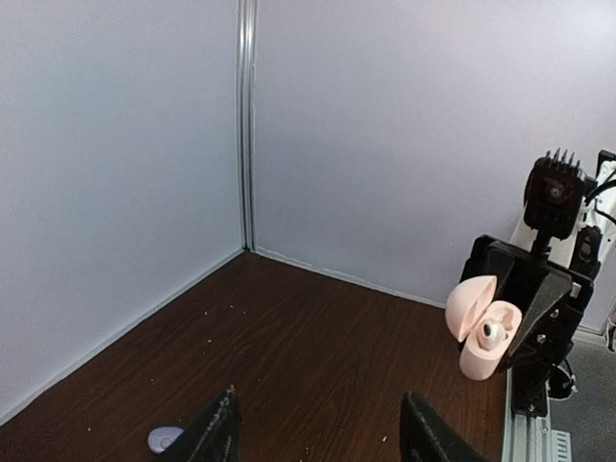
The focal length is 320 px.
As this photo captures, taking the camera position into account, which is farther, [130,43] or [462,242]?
[462,242]

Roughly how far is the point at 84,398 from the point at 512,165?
90.7cm

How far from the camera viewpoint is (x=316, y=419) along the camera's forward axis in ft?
1.432

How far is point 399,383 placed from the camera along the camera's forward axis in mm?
499

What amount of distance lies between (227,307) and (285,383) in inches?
9.40

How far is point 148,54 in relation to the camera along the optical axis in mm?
496

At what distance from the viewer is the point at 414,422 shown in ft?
0.251

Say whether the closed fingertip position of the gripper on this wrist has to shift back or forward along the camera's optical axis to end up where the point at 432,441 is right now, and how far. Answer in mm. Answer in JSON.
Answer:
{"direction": "back", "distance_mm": 30}

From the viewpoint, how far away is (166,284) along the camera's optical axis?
689 millimetres

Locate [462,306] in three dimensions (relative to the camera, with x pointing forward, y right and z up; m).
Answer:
(0.143, 0.070, -0.031)

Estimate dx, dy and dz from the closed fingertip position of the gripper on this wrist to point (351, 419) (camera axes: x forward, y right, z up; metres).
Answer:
(0.344, 0.052, -0.215)

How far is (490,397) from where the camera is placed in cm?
45.8

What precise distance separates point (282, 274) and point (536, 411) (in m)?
0.633

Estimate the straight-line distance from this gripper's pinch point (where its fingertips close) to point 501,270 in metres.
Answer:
0.160

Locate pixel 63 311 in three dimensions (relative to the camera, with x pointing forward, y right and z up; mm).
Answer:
(450, -454, -126)

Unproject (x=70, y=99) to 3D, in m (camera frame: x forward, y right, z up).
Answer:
(0.388, -0.400, 0.230)

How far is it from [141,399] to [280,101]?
70.6 cm

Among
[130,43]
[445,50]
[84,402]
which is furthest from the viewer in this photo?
[445,50]

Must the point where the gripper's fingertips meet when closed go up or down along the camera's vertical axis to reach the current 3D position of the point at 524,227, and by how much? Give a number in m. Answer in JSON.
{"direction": "up", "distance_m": 0.063}

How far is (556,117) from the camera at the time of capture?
484 millimetres

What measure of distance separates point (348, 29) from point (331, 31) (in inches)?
1.64

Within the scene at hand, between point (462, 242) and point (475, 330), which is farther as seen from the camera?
point (462, 242)

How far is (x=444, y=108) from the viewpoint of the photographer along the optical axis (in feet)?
1.929

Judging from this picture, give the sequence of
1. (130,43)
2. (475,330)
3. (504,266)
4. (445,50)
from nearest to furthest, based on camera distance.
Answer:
1. (475,330)
2. (504,266)
3. (130,43)
4. (445,50)

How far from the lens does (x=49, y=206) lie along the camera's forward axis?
15.86 inches

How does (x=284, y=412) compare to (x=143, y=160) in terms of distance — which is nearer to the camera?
(x=284, y=412)

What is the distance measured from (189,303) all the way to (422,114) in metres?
0.644
